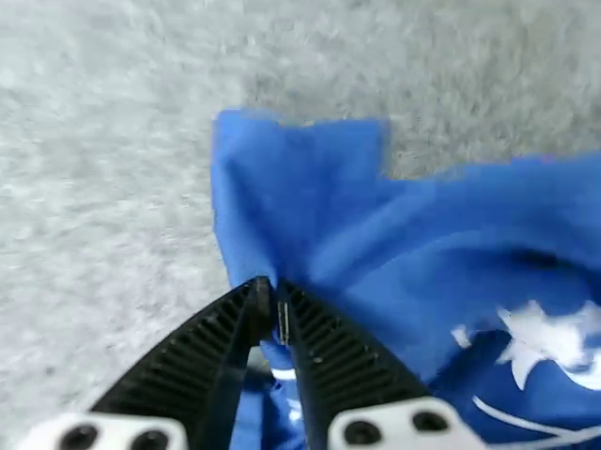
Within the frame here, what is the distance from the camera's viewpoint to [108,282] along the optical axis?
16.7 centimetres

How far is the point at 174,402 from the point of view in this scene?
8.3 centimetres

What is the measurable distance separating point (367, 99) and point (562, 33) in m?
0.067

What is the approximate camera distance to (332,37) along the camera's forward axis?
0.141 m

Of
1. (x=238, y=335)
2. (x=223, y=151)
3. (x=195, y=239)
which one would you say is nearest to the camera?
(x=238, y=335)

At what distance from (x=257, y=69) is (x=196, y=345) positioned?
0.301ft

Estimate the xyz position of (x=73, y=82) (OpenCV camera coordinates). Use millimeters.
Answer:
(-73, -46, 145)

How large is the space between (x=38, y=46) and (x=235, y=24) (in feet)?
0.214

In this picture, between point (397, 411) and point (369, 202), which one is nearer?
point (397, 411)

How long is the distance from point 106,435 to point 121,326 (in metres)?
0.109

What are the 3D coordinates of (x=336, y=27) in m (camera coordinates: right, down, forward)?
(0.015, -0.063, 0.140)

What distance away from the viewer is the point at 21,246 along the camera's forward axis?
0.534ft

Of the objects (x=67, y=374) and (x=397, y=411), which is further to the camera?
(x=67, y=374)

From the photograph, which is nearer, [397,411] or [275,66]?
[397,411]

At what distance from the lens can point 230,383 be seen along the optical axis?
0.323 ft

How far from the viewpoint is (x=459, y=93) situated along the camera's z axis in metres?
0.146

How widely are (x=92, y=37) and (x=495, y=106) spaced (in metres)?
0.137

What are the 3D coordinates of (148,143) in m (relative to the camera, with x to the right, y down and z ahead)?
(-0.050, -0.027, 0.151)

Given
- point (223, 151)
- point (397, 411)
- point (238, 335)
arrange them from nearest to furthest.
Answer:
point (397, 411), point (238, 335), point (223, 151)

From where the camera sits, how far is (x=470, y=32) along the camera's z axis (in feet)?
0.461

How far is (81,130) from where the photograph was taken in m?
0.150

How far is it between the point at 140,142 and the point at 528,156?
0.137 metres

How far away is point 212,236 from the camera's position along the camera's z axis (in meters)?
0.161
